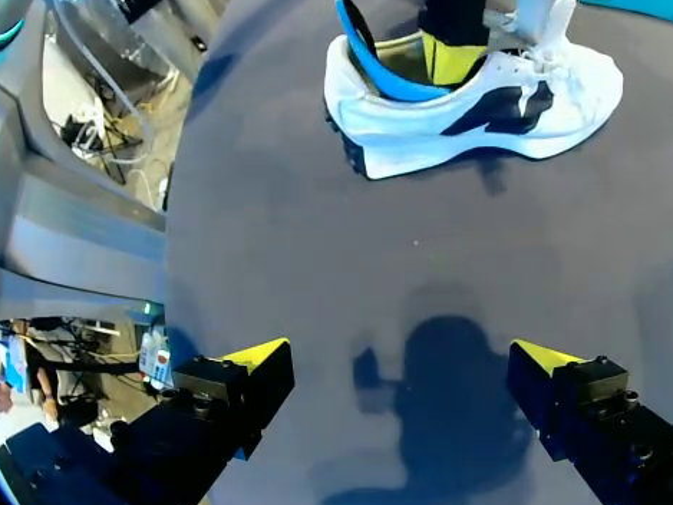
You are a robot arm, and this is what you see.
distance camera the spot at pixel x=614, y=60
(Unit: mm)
194 mm or so.
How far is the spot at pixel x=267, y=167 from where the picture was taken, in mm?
About 316 mm.
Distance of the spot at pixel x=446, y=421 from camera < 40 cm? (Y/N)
Y
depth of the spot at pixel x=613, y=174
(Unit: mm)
Approximately 188 mm.
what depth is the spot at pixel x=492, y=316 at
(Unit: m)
That's 0.21 m.
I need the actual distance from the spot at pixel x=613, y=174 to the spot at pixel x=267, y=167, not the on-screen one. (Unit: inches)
Around 14 in, point to point.
